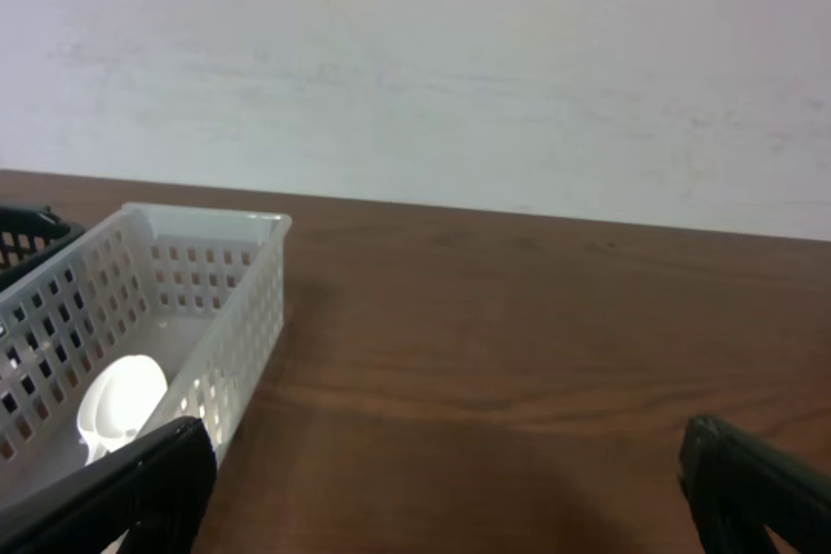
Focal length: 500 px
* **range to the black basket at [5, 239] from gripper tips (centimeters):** 40.2
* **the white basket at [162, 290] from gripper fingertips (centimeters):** 35.9
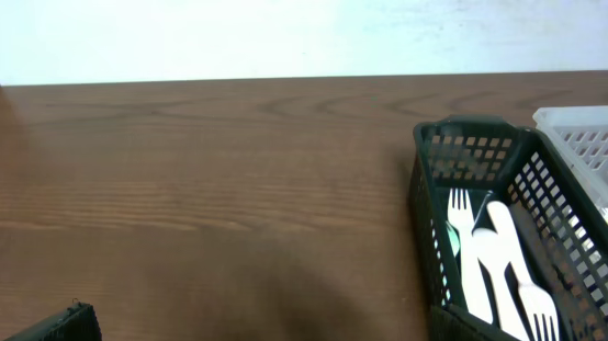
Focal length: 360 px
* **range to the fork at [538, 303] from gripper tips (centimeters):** 33.7
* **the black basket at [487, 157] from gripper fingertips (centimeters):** 39.5
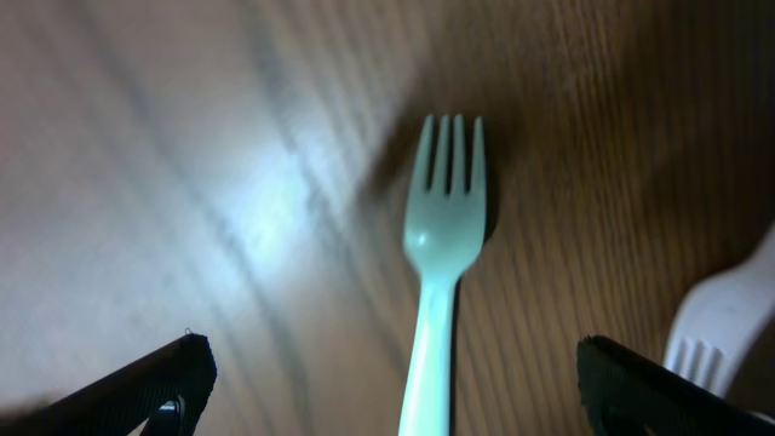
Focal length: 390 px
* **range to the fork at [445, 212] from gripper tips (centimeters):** 5.3
